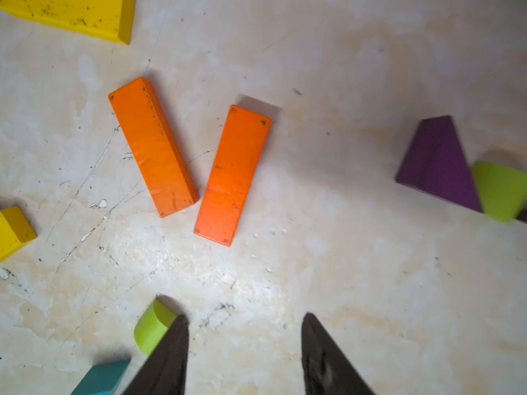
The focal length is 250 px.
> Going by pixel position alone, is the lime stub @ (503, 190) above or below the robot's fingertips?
above
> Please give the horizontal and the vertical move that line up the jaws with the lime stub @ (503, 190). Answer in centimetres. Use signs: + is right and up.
16.7, 1.8
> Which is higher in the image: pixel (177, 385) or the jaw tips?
the jaw tips
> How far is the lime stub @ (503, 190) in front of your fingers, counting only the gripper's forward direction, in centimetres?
8.1
